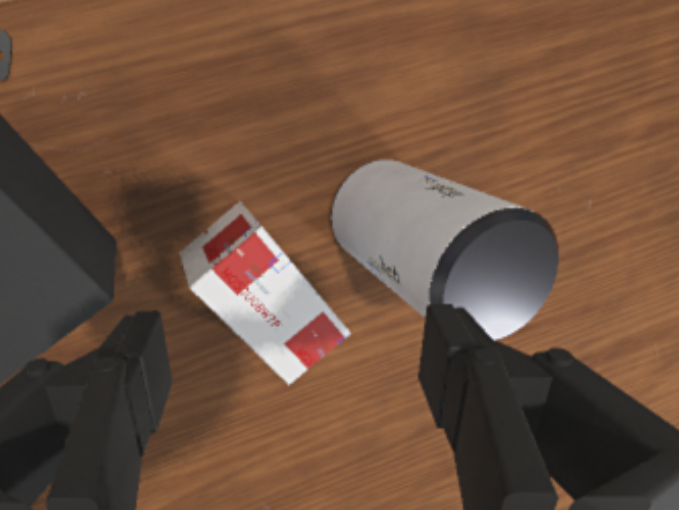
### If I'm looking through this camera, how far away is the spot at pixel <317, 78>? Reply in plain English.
From the lens, the spot at pixel <317, 78> is about 28.2 cm away.

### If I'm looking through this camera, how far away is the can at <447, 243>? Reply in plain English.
From the lens, the can at <447, 243> is about 21.1 cm away.

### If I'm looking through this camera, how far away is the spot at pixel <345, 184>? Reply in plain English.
From the lens, the spot at pixel <345, 184> is about 30.3 cm away.

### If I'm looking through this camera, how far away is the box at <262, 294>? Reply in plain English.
From the lens, the box at <262, 294> is about 25.6 cm away.

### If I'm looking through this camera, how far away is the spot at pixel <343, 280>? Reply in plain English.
From the lens, the spot at pixel <343, 280> is about 33.7 cm away.

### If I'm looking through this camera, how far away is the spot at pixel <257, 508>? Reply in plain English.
From the lens, the spot at pixel <257, 508> is about 38.4 cm away.

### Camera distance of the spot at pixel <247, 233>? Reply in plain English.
Along the camera's viewing axis, the spot at pixel <247, 233> is 24.7 cm out.

